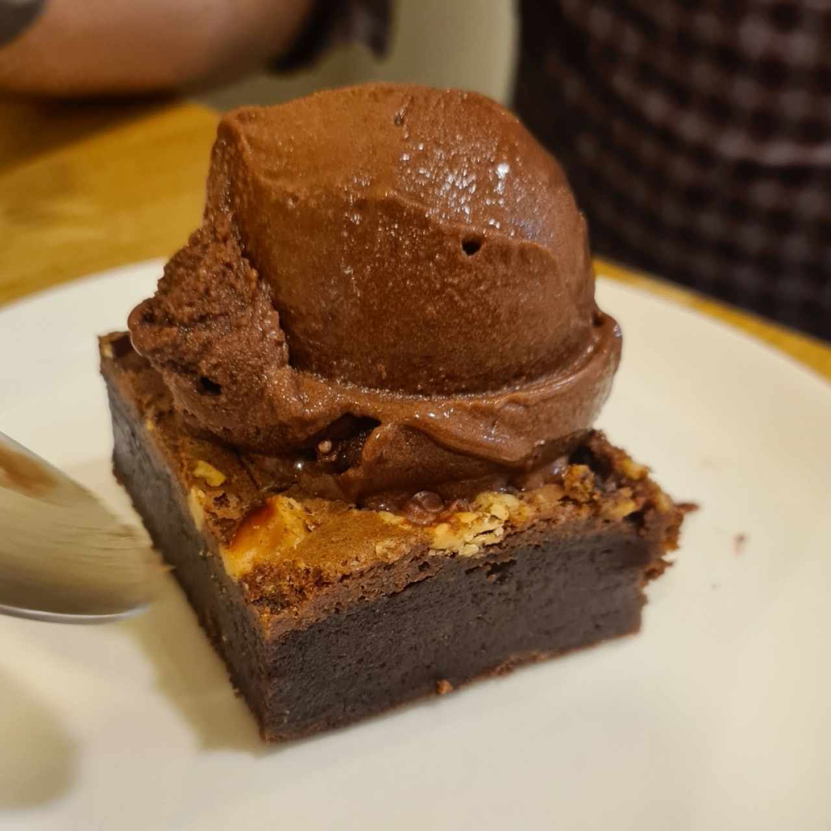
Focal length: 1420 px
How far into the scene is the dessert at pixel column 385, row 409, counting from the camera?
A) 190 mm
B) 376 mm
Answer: A) 190 mm
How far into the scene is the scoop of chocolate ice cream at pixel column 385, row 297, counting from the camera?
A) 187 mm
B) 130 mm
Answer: A) 187 mm
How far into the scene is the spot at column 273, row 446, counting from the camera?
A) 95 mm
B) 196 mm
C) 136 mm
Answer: B) 196 mm
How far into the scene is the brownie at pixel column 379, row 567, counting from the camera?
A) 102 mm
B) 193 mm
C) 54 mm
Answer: B) 193 mm
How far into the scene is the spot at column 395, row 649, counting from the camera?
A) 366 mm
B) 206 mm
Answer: B) 206 mm
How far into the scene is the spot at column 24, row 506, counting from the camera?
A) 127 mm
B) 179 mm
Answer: B) 179 mm
